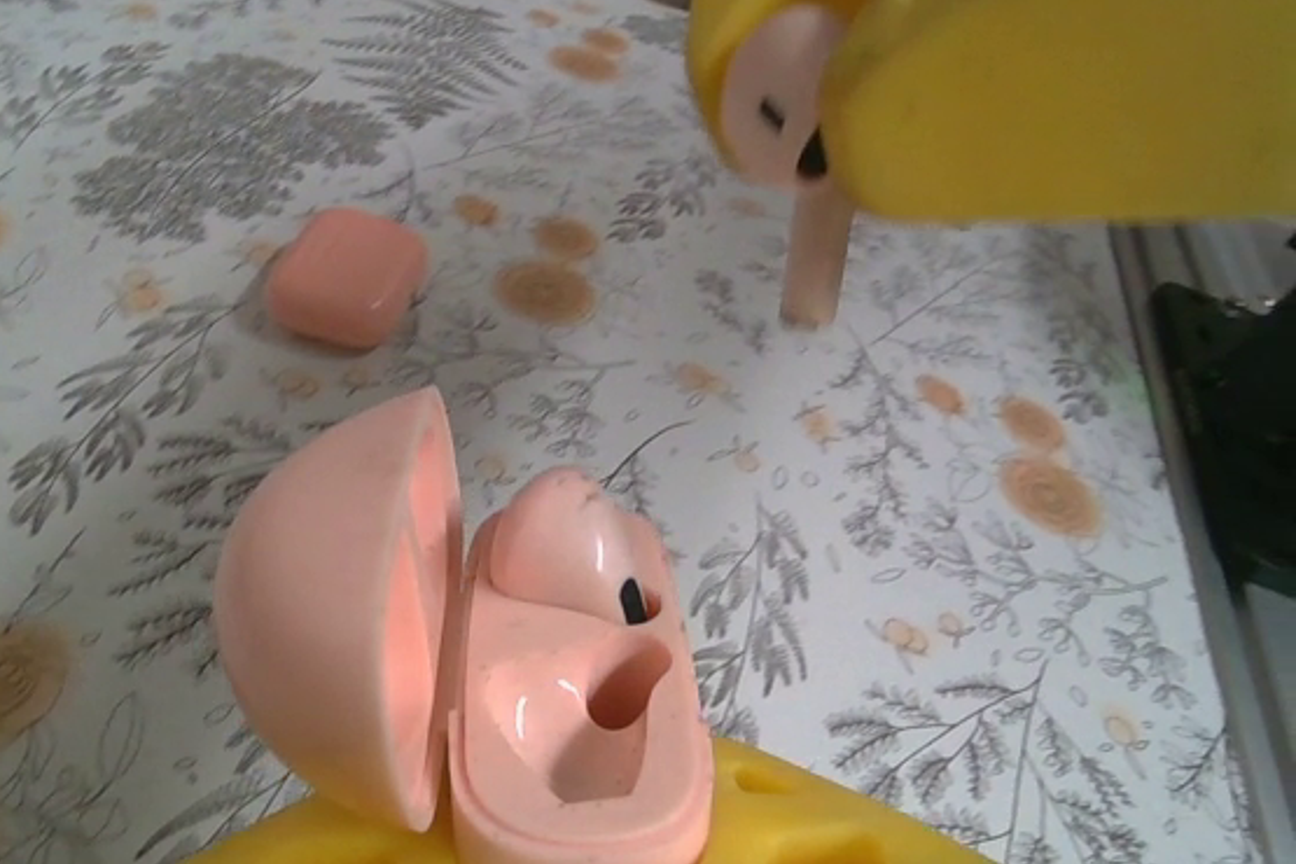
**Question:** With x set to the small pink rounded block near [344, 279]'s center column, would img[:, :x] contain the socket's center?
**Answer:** No.

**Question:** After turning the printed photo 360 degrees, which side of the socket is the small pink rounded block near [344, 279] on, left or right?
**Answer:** Left.

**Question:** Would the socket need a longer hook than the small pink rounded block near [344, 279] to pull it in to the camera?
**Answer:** No.

